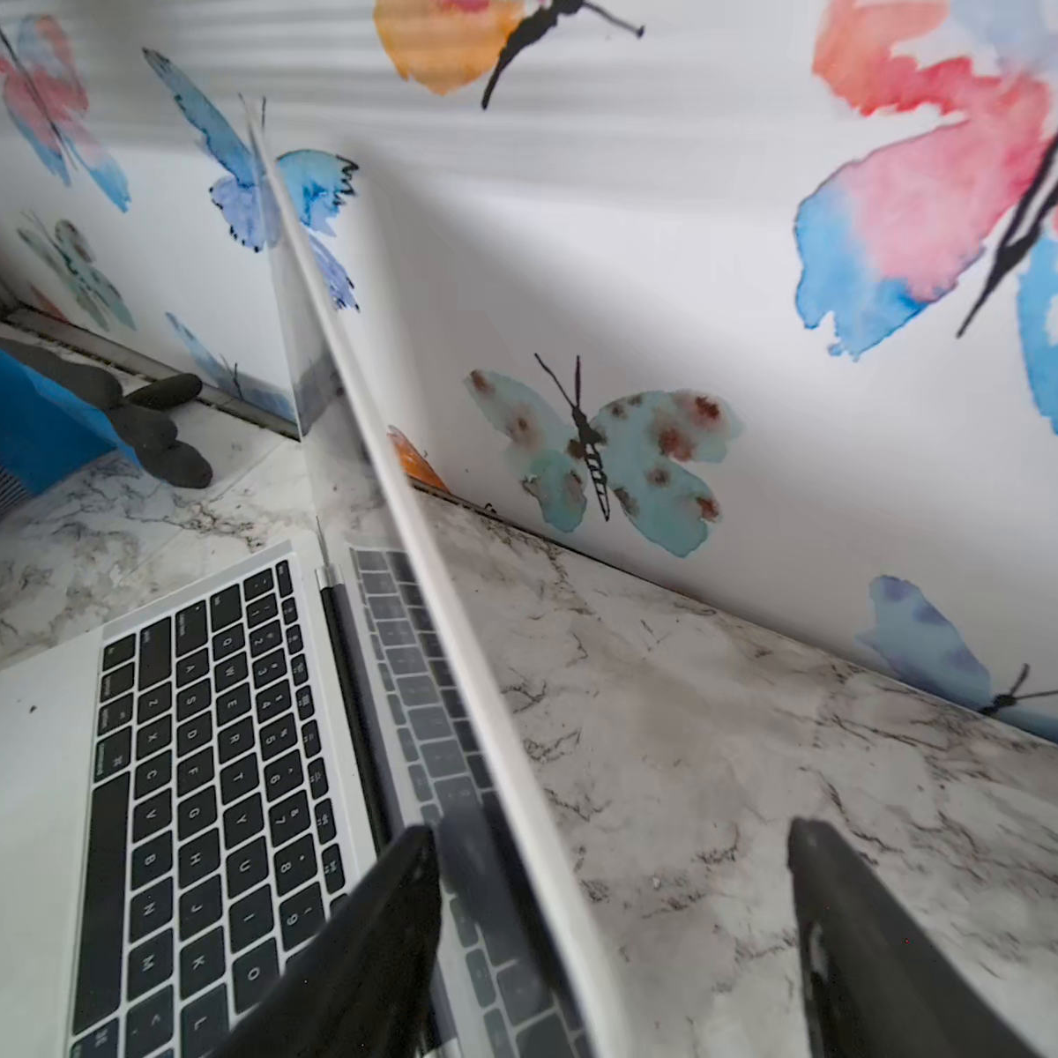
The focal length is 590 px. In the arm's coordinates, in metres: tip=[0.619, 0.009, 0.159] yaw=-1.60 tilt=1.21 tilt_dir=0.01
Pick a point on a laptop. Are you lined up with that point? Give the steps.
Laptop: pixel (148, 802)
Spot straight below the gripper: (647, 995)
Gap right in the picture ≈ -0.215 m
Gap up in the picture ≈ 0.063 m
Picture right, in the arm's axes = (cos(yaw), sin(yaw)) = (cos(-1.60), sin(-1.60)) = (-0.029, -1.000)
Picture up, in the arm's axes = (-sin(yaw), cos(yaw)) = (1.000, -0.029)
Move = gap right · picture right + gap up · picture up = -0.215 · (-0.029, -1.000) + 0.063 · (1.000, -0.029) = (0.069, 0.213) m
Goal = tip + move = (0.619, 0.009) + (0.069, 0.213) = (0.688, 0.222) m
Length of the move = √(0.069² + 0.213²) = 0.224 m
Lined up (within 0.02 m)? 0.224 ≥ 0.02, so no
